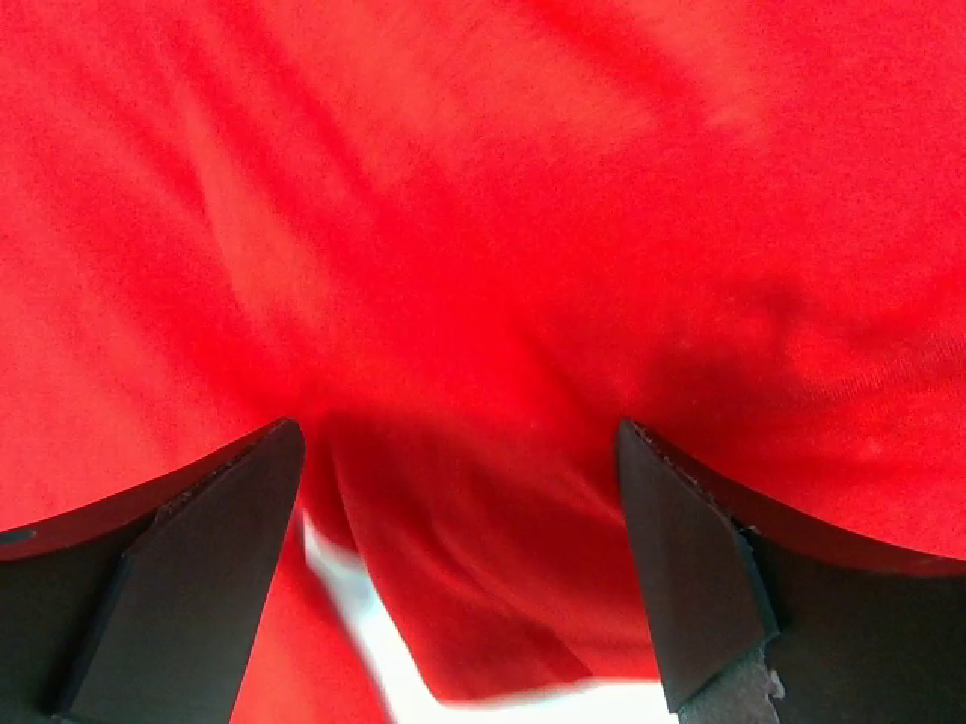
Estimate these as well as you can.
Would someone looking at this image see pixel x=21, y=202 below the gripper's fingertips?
No.
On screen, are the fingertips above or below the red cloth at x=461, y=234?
Below.
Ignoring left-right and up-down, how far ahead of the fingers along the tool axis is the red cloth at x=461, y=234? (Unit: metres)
0.032 m.
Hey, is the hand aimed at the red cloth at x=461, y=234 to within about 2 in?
Yes.
